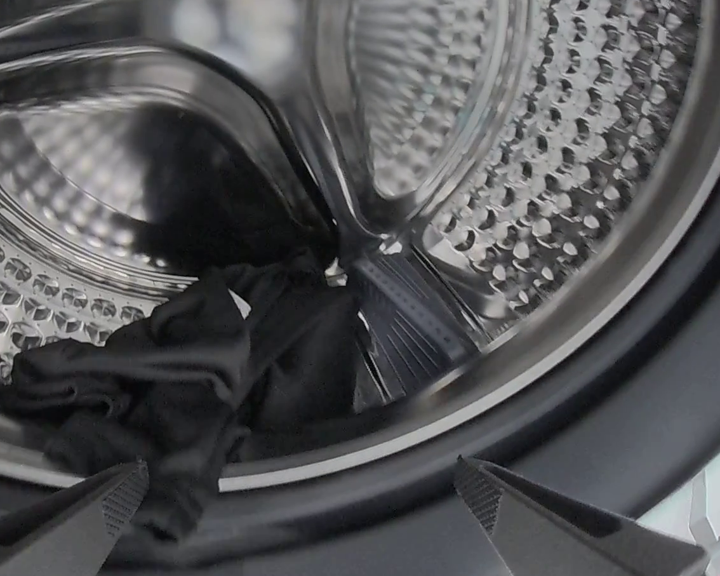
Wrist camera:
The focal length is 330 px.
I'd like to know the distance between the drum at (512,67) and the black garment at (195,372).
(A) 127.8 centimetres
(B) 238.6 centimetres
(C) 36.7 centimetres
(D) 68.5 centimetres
(C)
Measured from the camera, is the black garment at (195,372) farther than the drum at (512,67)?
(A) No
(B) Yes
(A)
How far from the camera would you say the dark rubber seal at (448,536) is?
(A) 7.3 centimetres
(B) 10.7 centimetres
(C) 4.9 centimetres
(B)
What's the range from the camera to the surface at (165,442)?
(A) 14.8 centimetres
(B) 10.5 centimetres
(B)
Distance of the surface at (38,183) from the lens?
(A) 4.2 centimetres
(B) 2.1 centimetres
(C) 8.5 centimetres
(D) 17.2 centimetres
(D)
